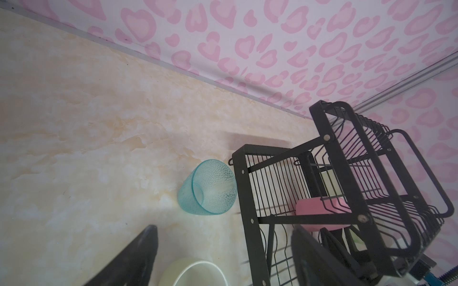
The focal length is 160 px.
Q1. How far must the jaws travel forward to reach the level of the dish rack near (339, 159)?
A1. To be level with the dish rack near (339, 159), the gripper must still advance 112 mm.

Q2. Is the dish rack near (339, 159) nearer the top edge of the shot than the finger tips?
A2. Yes.

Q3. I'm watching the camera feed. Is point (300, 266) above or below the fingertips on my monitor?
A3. Point (300, 266) appears below the fingertips in the photo.

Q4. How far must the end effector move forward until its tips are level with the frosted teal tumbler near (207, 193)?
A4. Along where the gripper points, the separation between its tips and the frosted teal tumbler near (207, 193) is 198 mm.

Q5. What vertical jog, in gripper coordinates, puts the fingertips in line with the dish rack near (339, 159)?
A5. In the gripper's frame, the vertical correction needed to align with the dish rack near (339, 159) is 22 mm down.

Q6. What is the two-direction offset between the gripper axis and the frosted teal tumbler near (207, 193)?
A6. The alignment correction needed for the frosted teal tumbler near (207, 193) in the gripper's own frame is 29 mm left and 153 mm down.

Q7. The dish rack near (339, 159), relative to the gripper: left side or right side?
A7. In the photo, the dish rack near (339, 159) is found to the right of the gripper.

